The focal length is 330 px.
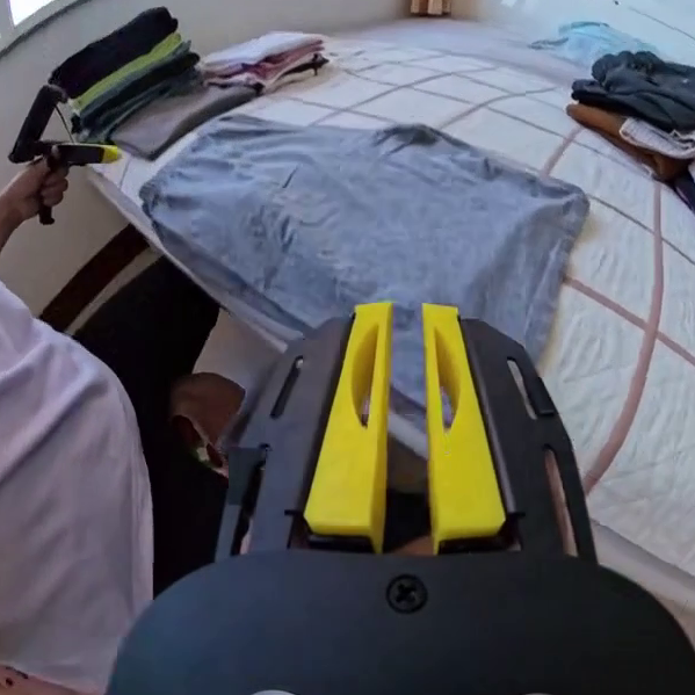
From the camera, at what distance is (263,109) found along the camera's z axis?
0.581m

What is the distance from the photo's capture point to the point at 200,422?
0.519 meters

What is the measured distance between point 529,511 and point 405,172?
1.285 feet

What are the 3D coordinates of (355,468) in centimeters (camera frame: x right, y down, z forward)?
(0.1, 2.7, 7.0)

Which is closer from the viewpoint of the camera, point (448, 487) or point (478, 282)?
point (448, 487)

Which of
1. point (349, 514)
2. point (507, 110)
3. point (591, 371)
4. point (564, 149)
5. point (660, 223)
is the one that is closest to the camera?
point (349, 514)

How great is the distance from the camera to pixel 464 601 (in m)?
0.041

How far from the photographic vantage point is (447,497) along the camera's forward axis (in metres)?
0.062

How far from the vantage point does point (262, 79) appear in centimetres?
62.2

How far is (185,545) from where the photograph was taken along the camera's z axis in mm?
281

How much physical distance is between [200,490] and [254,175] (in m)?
0.388

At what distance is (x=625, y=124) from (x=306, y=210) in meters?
0.619

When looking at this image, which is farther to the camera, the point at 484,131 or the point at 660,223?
the point at 484,131

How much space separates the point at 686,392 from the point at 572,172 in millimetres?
374

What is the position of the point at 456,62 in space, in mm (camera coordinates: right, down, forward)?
(284, -889, 740)

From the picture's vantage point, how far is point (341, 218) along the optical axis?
1.115 feet

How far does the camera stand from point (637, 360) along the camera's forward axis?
219mm

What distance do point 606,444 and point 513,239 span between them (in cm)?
21.3

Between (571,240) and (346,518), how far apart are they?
1.193 ft

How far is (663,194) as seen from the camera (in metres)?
0.351

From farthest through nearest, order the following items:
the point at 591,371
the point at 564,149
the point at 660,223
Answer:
the point at 564,149 → the point at 660,223 → the point at 591,371

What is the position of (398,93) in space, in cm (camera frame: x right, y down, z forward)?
(8.1, -54.1, 56.9)
